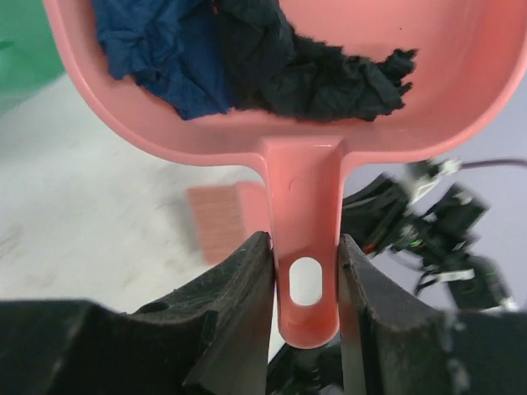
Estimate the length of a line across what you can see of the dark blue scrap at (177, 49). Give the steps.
Physical size ≈ 3.5 cm
Opposite edges: (109, 62), (218, 42)
Size in pixels = sqrt((218 - 109)^2 + (62 - 42)^2) = 111 px
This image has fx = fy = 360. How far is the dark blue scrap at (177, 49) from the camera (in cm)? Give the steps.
Distance = focal length * physical size / size in pixels = 360 * 3.5 / 111 = 11.4 cm
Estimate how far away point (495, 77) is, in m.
0.114
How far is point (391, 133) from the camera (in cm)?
12.7
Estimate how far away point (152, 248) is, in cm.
47.8
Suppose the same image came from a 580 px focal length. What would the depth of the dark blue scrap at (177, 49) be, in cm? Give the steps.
Distance = focal length * physical size / size in pixels = 580 * 3.5 / 111 = 18.3 cm
